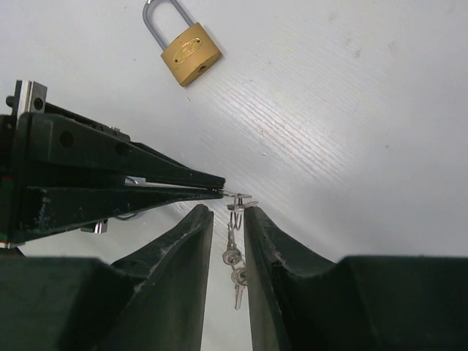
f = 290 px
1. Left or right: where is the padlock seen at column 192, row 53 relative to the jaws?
The padlock seen at column 192, row 53 lies to the gripper's left.
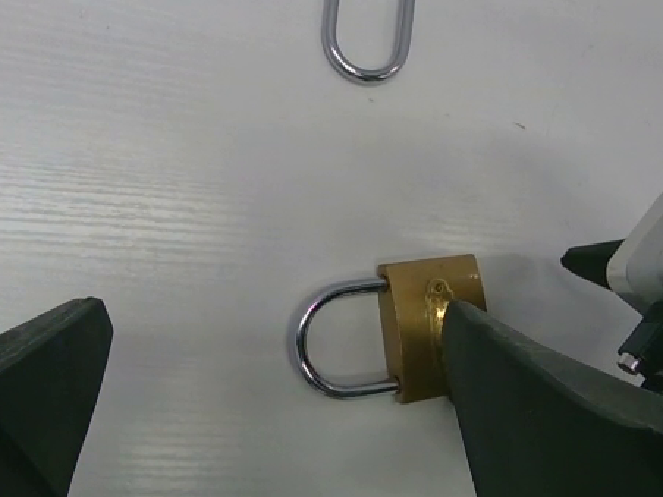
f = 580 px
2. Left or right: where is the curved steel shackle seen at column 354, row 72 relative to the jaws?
The curved steel shackle seen at column 354, row 72 lies to the gripper's right.
